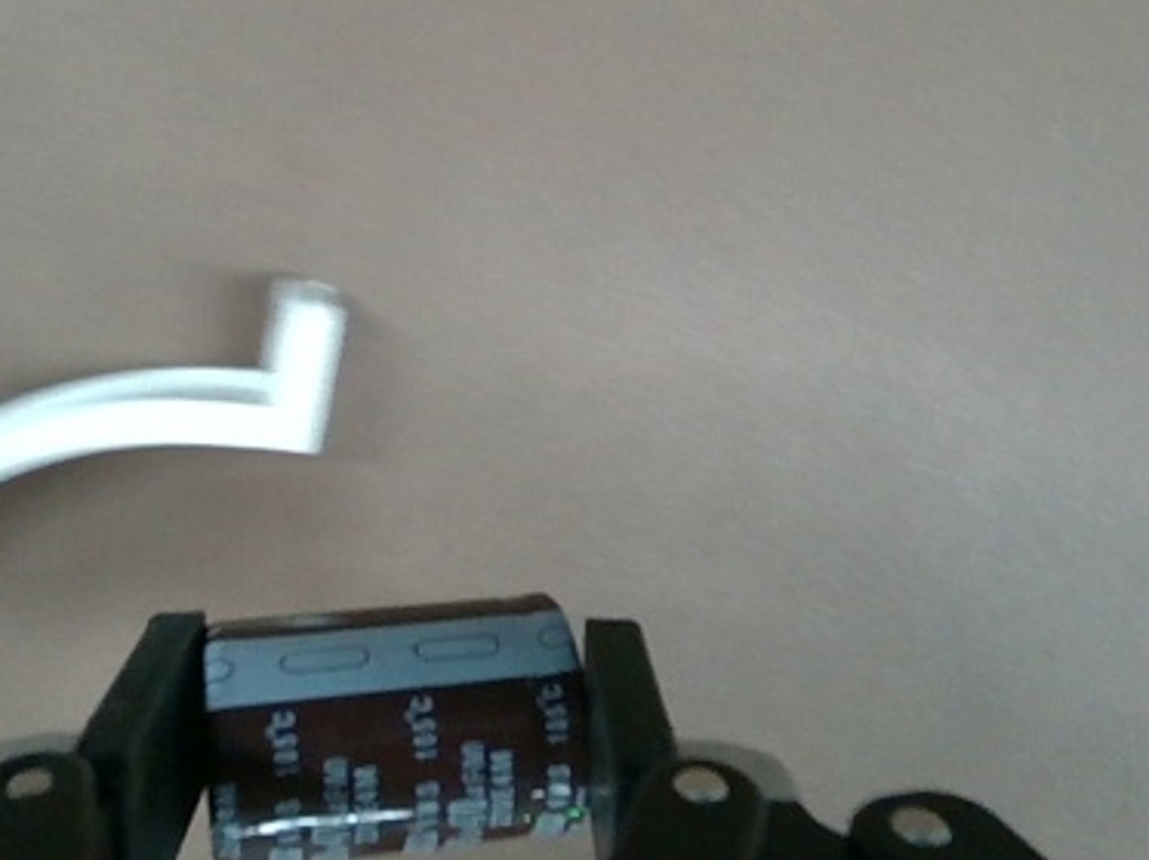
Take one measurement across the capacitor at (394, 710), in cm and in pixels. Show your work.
True size ≈ 2.8 cm
Endpoints: (386, 612), (407, 848)
Size in pixels = √((407 - 386)² + (848 - 612)²) = 237 px
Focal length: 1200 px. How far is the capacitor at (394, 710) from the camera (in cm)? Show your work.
Depth = focal length × true size / size in pixels = 1200 × 2.8 / 237 = 14.2 cm
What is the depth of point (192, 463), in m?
0.216
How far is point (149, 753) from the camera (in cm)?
12.9
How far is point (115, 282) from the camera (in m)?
0.213
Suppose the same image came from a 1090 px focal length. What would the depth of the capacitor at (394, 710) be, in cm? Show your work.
Depth = focal length × true size / size in pixels = 1090 × 2.8 / 237 = 12.9 cm
